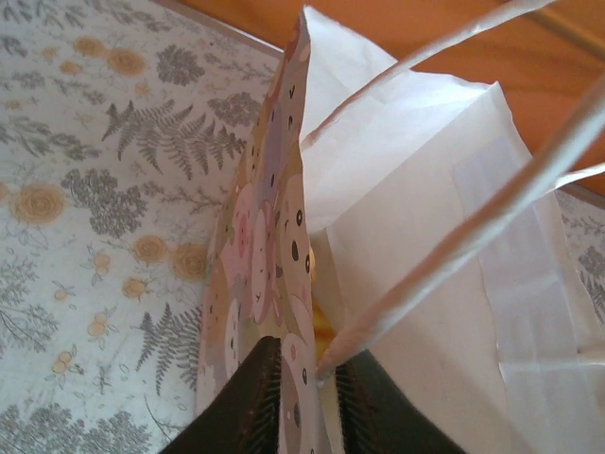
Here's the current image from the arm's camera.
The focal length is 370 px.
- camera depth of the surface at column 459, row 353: 20.3 centimetres
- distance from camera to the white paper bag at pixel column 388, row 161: 24.4 centimetres
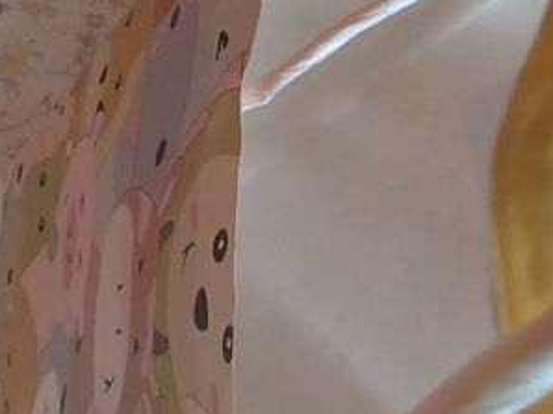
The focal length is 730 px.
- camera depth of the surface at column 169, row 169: 15.4 centimetres
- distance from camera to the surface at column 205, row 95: 14.5 centimetres
